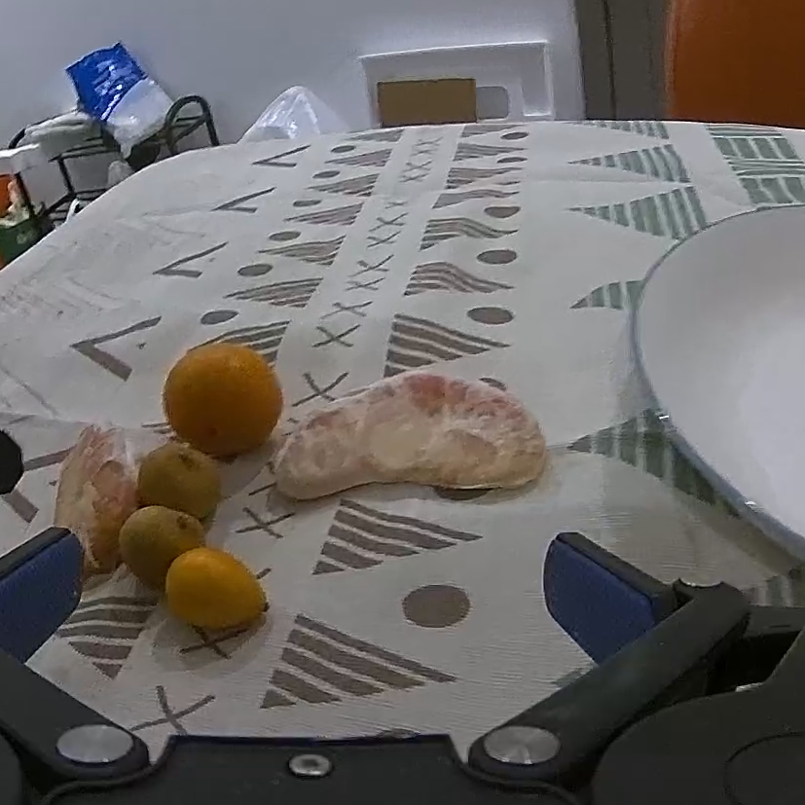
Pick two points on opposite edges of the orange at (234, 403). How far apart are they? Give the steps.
Physical size ≈ 4.3 cm
Opposite edges: (169, 371), (275, 424)
Apparent size = √((275 - 169)² + (424 - 371)²) = 119 px
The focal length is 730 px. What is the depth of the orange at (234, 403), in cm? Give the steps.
Depth = focal length · physical size / apparent size = 730 · 4.3 / 119 = 26.4 cm
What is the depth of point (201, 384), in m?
0.252
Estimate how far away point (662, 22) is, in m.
1.365
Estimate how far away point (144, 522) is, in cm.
21.2
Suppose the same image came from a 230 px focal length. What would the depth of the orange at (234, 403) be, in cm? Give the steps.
Depth = focal length · physical size / apparent size = 230 · 4.3 / 119 = 8.3 cm
